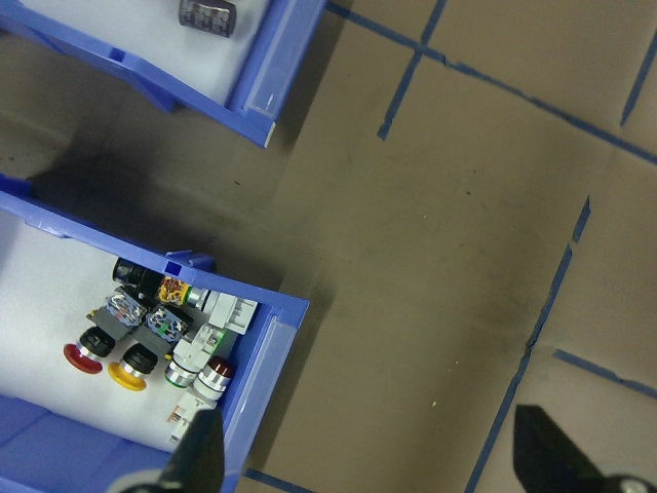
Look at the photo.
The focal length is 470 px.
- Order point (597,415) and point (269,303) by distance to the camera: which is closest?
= point (269,303)
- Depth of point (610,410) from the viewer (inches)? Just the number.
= 20.2
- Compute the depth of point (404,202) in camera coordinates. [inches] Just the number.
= 19.2
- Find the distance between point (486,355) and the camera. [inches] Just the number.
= 19.7
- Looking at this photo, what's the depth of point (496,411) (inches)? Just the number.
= 19.9
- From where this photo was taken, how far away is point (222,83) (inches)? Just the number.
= 17.7
